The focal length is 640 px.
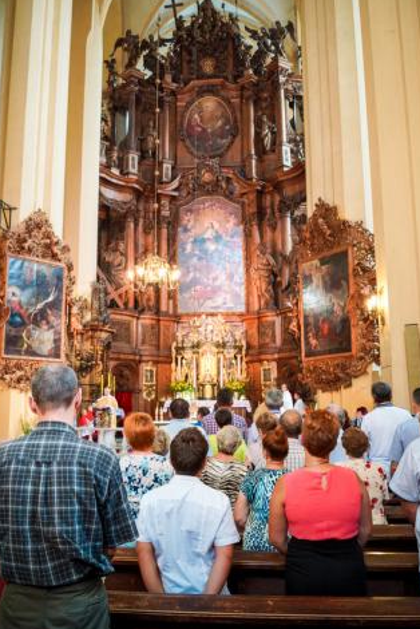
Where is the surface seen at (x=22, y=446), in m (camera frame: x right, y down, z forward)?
(-0.65, 0.45, 2.21)

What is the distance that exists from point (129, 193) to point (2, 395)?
37.8ft

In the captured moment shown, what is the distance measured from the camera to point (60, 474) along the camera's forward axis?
2.16 meters

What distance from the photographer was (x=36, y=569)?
2133mm

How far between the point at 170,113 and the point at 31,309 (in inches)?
513

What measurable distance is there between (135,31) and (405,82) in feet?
59.5

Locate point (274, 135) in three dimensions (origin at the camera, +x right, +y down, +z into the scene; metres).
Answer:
(2.25, -6.21, 21.98)

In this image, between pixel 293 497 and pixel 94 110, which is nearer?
pixel 293 497

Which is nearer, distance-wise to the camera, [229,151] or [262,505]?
[262,505]

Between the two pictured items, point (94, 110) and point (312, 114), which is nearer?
point (312, 114)

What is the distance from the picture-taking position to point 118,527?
7.28 feet

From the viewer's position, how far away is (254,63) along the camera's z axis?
74.7 feet

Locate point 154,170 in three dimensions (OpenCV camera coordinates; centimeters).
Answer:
(-194, -502, 2206)

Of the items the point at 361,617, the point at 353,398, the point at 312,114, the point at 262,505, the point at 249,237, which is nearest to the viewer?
the point at 361,617

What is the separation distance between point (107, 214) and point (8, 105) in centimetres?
877

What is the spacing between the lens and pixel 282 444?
342 cm

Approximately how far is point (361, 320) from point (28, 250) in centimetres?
624

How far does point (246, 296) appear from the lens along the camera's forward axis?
2121 cm

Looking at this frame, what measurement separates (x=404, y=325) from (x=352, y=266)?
3667mm

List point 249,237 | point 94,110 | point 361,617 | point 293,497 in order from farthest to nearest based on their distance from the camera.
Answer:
1. point 249,237
2. point 94,110
3. point 293,497
4. point 361,617

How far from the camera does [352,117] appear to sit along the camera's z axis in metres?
12.6

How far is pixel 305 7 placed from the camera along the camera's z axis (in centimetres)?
1451

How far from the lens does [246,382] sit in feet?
65.9
